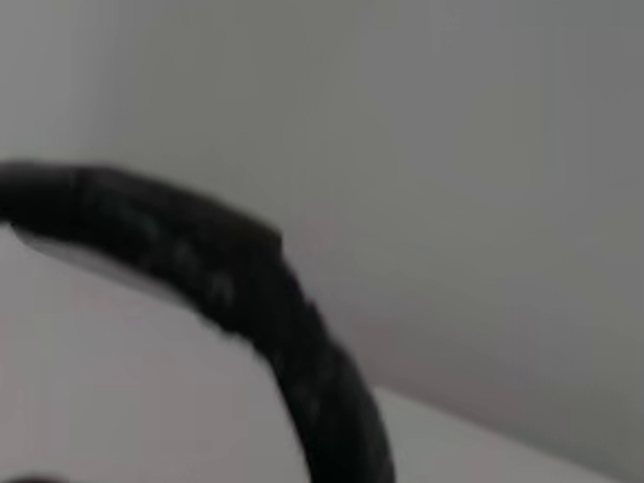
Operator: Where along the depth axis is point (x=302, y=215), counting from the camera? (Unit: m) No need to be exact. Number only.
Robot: 0.59
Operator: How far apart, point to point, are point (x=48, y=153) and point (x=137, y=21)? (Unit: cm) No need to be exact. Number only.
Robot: 9
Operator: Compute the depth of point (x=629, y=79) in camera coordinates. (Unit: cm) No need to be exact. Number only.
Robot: 49
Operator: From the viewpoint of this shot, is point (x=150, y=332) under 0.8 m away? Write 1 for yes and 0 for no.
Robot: 1
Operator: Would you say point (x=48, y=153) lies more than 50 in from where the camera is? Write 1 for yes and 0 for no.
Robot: 0
